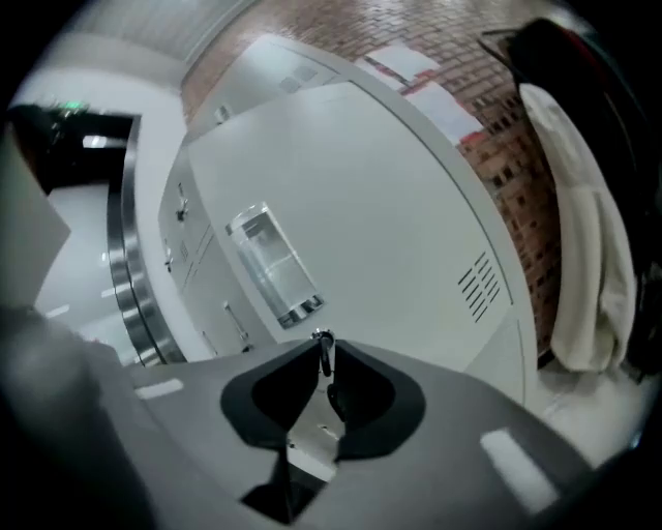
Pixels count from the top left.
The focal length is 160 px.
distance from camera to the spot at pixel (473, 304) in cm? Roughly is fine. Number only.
16
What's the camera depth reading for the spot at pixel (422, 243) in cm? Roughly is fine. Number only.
18
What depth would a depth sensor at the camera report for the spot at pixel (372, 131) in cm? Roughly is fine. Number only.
17
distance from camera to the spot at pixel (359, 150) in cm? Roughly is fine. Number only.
18
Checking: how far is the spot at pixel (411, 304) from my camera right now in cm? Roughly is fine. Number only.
19
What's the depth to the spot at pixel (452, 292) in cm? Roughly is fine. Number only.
17
